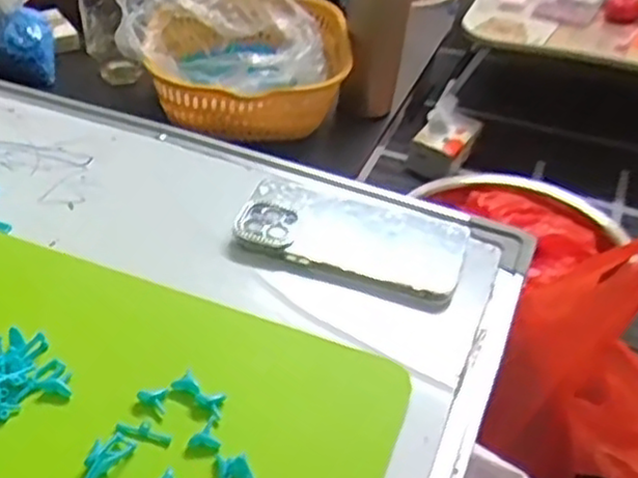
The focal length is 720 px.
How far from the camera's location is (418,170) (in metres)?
1.424

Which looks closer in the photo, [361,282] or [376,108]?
[361,282]

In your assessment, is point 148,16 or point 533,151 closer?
point 148,16

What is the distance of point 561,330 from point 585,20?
0.700 meters

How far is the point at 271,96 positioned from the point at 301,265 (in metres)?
0.266

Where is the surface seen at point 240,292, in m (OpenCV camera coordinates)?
(-0.055, 0.037, 0.491)

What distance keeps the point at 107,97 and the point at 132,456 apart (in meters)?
0.605

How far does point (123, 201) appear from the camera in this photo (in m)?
0.559

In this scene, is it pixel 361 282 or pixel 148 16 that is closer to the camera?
pixel 361 282

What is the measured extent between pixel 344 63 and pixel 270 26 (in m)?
0.121

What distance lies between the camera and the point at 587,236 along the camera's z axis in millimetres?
1104

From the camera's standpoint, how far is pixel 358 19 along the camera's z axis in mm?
818

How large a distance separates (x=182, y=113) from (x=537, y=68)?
906 millimetres

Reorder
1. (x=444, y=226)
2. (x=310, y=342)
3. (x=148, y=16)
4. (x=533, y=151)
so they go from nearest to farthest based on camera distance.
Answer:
(x=310, y=342) → (x=444, y=226) → (x=148, y=16) → (x=533, y=151)

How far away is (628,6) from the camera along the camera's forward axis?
1344 millimetres

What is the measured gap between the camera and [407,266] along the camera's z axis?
511mm

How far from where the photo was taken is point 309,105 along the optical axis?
75.6 cm

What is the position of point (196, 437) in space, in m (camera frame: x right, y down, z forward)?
(-0.069, 0.112, 0.393)

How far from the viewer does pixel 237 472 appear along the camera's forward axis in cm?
37.8

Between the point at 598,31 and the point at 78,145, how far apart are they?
0.989m

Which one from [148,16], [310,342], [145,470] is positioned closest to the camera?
[145,470]

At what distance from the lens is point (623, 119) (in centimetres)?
163.0

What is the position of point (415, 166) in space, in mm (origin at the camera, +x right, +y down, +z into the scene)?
(173, -131, 1426)
